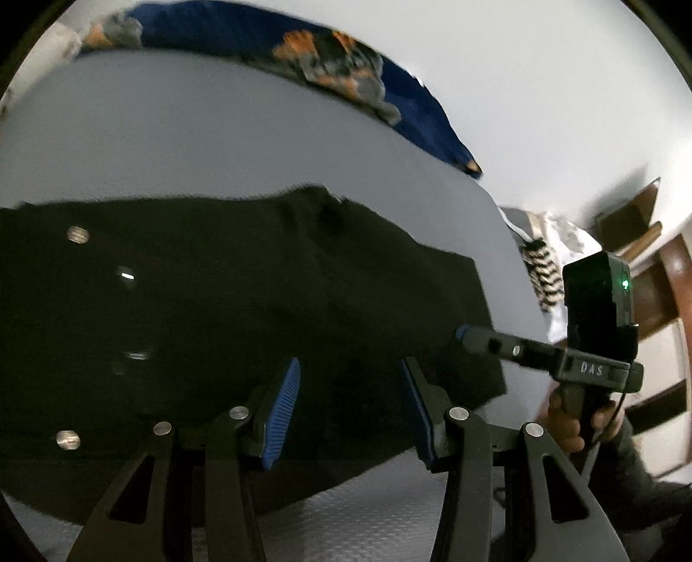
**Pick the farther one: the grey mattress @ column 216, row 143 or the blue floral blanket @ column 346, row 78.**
blue floral blanket

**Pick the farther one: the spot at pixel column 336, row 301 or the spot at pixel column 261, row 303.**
spot at pixel column 336, row 301

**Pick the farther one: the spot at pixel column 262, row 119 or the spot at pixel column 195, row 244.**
spot at pixel column 262, row 119

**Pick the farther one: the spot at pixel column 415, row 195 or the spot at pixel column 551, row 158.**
spot at pixel column 551, row 158

